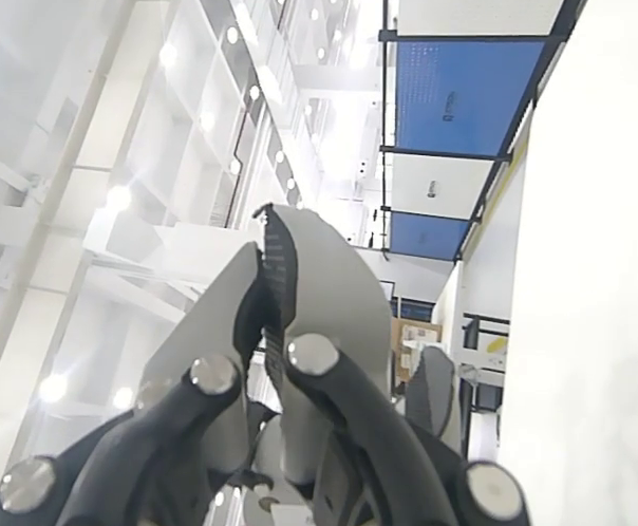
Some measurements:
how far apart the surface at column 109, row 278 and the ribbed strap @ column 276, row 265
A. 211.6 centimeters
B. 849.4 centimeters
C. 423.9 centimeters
C. 423.9 centimeters
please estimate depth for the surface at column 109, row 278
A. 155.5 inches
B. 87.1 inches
A. 155.5 inches
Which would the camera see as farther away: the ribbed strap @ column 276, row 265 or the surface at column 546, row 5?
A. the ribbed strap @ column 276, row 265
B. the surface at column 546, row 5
B. the surface at column 546, row 5
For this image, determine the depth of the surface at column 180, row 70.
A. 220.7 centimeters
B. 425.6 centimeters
B. 425.6 centimeters
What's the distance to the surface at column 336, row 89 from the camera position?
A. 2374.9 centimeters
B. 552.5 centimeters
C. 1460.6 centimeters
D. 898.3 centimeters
B. 552.5 centimeters
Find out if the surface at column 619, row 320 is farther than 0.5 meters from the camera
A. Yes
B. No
B. No
